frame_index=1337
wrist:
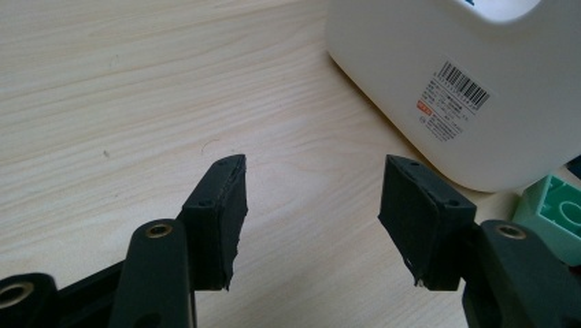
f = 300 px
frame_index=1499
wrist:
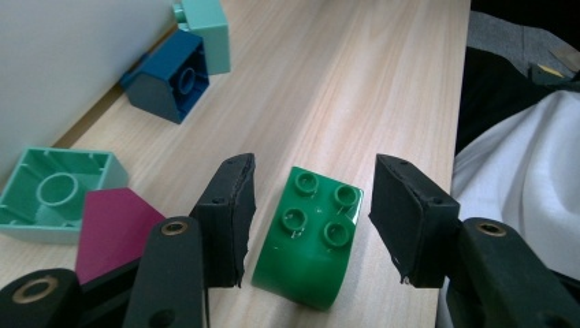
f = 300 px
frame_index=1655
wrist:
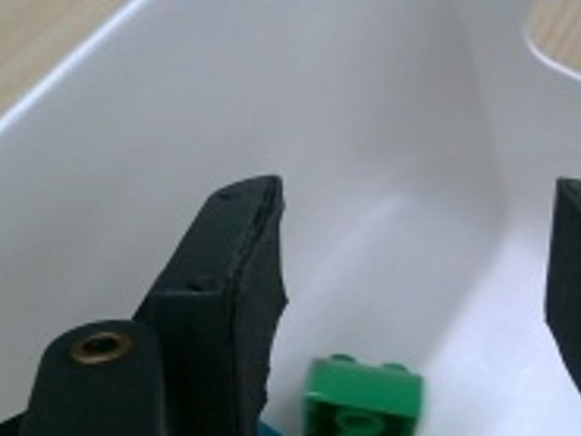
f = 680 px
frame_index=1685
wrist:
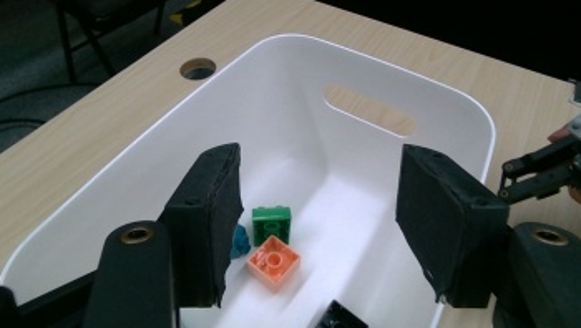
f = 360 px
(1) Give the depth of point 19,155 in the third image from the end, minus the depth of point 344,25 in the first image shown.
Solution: -71 mm
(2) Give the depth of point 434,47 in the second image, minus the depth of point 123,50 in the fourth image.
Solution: -1377 mm
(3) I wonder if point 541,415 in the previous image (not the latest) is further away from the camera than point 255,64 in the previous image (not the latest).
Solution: Yes
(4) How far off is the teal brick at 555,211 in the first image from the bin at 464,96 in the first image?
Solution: 77 mm
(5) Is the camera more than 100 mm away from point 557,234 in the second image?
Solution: Yes
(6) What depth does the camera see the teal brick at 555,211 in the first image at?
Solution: 146 mm
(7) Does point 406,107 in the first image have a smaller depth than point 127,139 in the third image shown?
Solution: No
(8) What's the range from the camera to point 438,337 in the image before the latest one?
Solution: 235 mm
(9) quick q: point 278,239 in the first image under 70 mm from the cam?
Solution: No
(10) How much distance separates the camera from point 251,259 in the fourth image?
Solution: 293 mm
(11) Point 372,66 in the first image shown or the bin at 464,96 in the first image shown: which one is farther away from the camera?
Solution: Point 372,66 in the first image shown
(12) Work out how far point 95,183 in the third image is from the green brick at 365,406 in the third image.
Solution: 96 mm
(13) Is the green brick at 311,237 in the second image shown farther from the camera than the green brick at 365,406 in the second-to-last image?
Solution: No
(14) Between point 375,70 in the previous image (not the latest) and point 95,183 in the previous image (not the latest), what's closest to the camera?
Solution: Point 95,183 in the previous image (not the latest)
